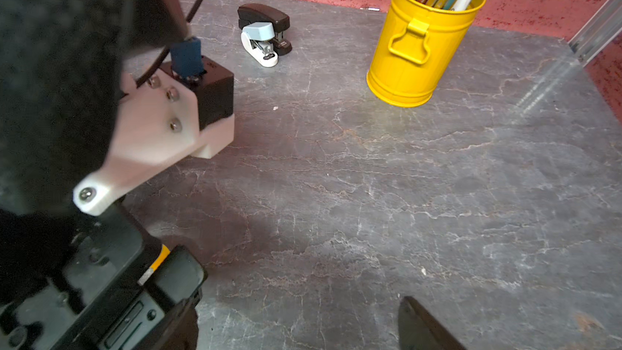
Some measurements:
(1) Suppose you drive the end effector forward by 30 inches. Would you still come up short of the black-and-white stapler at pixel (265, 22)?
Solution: No.
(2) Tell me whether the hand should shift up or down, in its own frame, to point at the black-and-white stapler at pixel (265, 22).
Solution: Up.
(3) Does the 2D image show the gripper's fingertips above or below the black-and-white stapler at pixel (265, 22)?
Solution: Below.
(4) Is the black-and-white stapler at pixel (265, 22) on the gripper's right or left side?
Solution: Left.
